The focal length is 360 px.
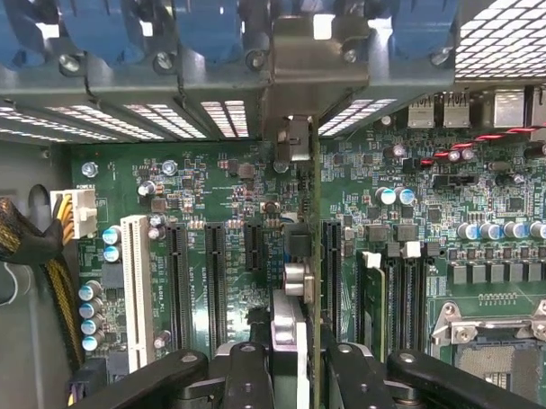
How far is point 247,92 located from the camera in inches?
3.34

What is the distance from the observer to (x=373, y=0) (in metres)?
0.071

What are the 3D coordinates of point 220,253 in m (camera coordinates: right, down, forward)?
(-0.027, 0.025, 0.185)

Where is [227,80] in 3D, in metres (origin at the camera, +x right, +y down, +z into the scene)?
(-0.010, -0.028, 0.079)

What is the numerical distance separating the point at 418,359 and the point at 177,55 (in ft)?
0.330

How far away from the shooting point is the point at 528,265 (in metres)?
0.191

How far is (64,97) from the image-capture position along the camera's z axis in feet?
0.265

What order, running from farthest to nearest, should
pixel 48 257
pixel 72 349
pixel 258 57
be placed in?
pixel 72 349 → pixel 48 257 → pixel 258 57

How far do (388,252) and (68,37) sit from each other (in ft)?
0.503

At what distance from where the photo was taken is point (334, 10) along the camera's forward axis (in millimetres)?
73

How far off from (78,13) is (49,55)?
17 millimetres

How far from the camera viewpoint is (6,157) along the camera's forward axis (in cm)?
14.5

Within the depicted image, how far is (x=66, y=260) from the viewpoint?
0.571 feet

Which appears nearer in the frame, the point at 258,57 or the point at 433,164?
the point at 258,57

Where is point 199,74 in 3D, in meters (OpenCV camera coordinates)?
(-0.016, -0.029, 0.078)

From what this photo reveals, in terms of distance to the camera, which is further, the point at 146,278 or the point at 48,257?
the point at 146,278

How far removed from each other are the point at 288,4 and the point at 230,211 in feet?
0.418

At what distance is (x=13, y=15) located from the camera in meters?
0.064

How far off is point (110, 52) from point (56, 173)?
0.136 meters

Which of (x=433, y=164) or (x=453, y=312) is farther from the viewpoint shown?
(x=453, y=312)

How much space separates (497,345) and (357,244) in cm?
9.9

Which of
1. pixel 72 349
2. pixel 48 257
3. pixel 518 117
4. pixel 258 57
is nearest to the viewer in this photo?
pixel 258 57

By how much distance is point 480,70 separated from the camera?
141 millimetres
